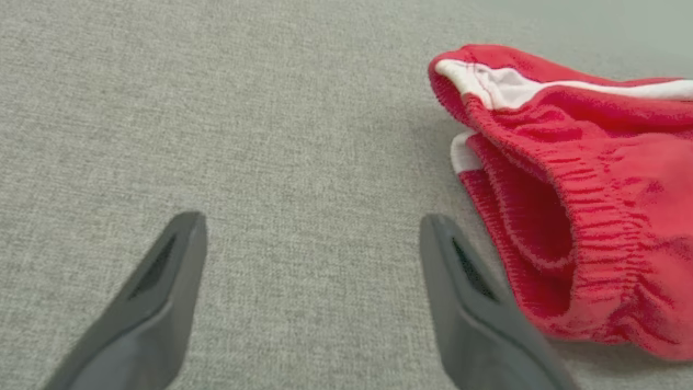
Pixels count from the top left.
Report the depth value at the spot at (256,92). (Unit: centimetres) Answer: ~22.5 centimetres.
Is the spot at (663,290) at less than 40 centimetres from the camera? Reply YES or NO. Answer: YES.
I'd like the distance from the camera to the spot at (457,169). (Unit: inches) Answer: ~8.4 inches.
